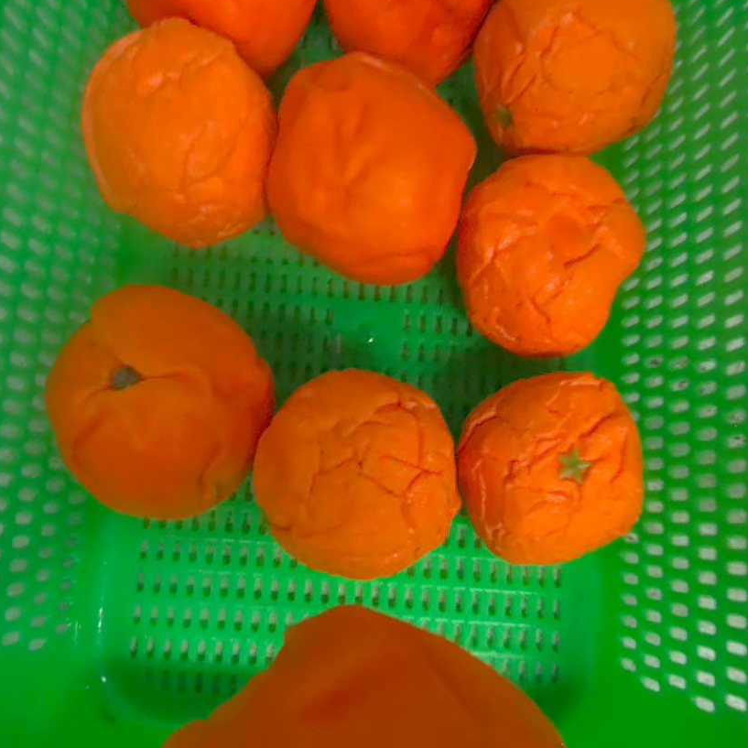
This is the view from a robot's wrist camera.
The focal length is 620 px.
Question: Suppose the image is cut down the middle and the two halves trade places. Would the part of the green basket @ (21, 631) then sit in the left-hand half?
Answer: no

Question: Suppose a camera move to centre the orange @ (161, 383) is too small. Which side of centre will the orange @ (161, 383) still be on, left or right?
Answer: left

